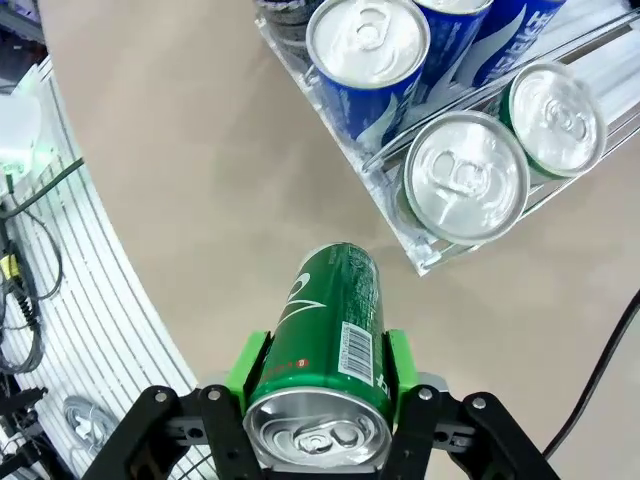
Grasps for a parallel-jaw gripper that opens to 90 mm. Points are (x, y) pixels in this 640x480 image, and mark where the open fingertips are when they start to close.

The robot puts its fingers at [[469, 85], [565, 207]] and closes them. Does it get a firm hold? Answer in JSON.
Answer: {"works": true}

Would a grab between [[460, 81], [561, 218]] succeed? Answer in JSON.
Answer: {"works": true}

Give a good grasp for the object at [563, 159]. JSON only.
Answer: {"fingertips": [[459, 100], [532, 215]]}

